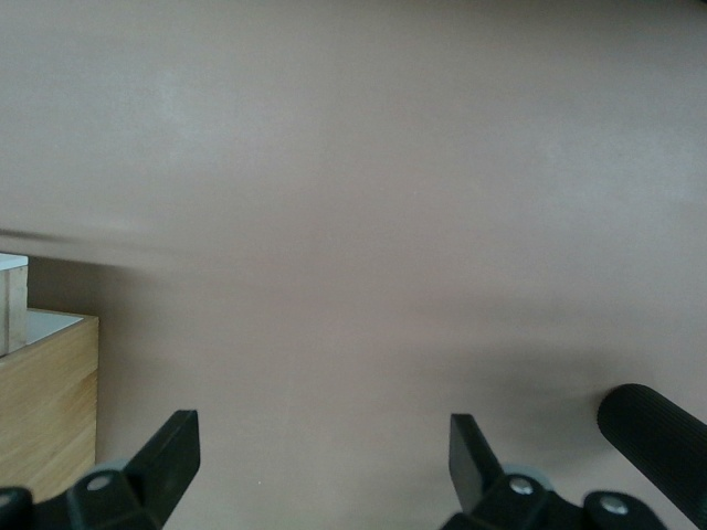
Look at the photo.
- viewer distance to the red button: not in frame
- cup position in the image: no cup in this image
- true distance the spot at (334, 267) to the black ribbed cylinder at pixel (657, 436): 43.4 centimetres
